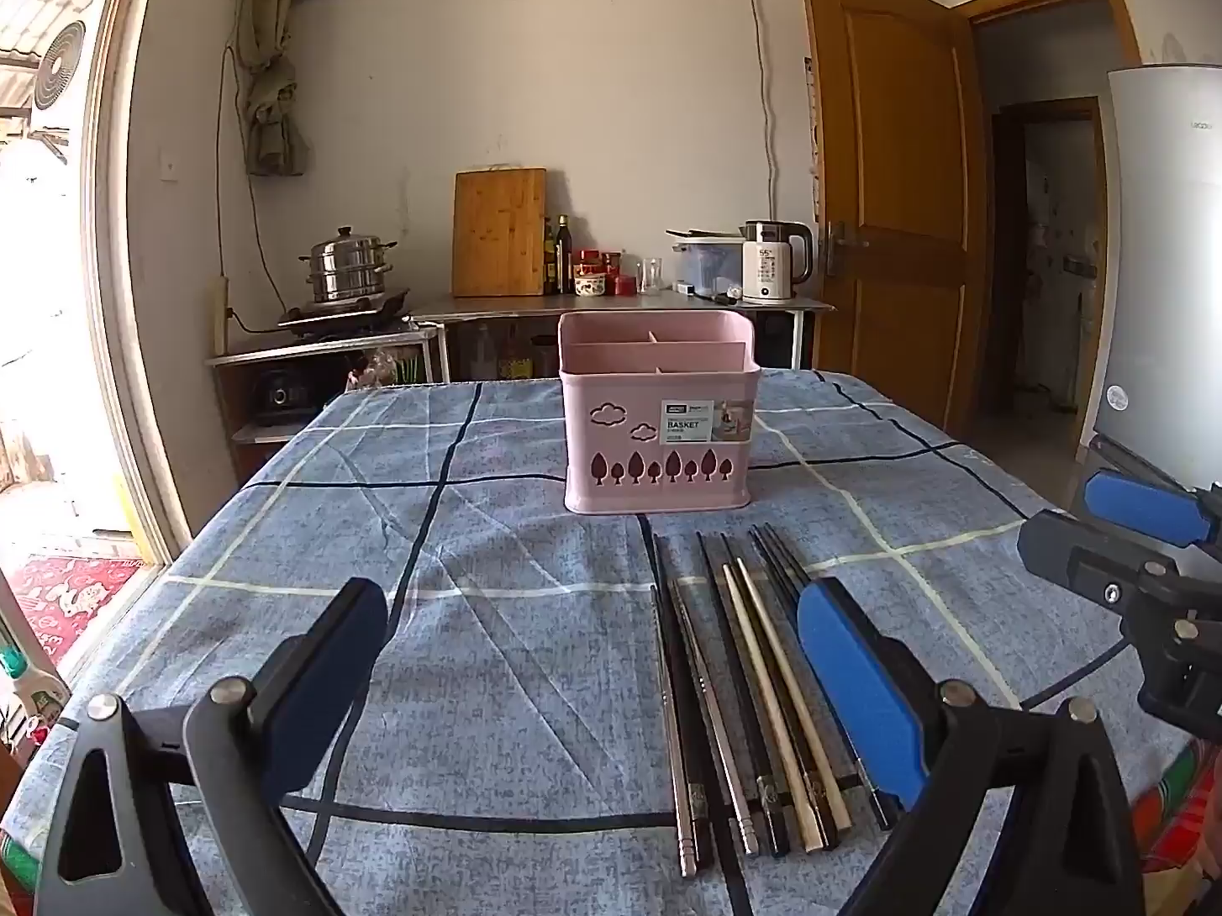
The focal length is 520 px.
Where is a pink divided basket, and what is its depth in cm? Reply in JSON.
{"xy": [660, 390], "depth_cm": 35.8}
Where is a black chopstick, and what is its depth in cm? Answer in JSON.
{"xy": [757, 750], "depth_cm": 18.6}
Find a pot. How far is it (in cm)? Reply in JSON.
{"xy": [351, 265], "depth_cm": 131.7}
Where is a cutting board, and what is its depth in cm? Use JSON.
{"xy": [501, 204], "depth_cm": 155.8}
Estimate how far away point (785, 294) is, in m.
1.333
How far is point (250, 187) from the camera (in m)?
1.335
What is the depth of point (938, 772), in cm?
4.4
